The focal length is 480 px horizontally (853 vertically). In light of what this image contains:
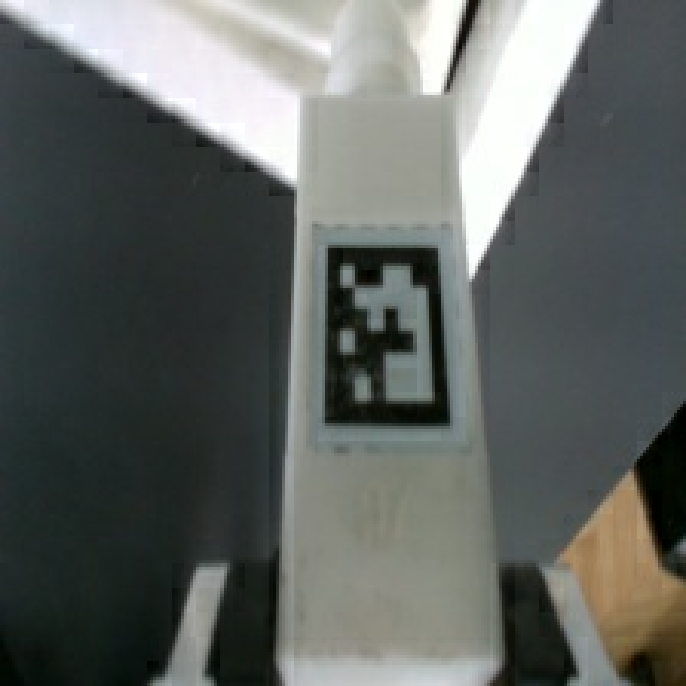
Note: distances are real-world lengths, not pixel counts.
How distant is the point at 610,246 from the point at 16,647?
439mm

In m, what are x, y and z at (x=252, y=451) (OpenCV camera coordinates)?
(-0.055, 0.037, 0.277)

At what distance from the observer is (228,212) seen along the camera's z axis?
210 millimetres

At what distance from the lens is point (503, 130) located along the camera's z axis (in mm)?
160

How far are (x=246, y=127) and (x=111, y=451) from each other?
174 millimetres

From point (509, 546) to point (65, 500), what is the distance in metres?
0.28

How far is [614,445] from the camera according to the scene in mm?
273

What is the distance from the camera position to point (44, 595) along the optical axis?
1.129 ft

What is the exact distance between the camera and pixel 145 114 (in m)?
0.19

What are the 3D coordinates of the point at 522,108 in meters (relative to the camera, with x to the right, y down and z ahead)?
(0.056, -0.042, 0.157)

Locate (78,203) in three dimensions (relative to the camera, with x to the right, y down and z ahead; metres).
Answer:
(-0.116, -0.032, 0.209)

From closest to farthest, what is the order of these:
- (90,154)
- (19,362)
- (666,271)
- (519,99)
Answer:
(519,99) → (90,154) → (666,271) → (19,362)

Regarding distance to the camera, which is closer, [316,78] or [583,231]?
[316,78]

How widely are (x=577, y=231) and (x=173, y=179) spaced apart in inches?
6.89

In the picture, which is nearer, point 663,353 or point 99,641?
point 663,353

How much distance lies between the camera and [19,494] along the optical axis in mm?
295

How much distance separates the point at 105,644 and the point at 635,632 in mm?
2211

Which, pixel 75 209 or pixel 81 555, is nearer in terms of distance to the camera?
pixel 75 209

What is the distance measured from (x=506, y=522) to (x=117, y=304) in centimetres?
23.3

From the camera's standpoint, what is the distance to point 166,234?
21.5cm

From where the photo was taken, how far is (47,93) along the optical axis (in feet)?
0.62

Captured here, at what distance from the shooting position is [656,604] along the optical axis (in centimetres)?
191.8

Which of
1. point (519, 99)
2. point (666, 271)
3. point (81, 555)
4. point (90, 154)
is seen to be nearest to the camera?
point (519, 99)
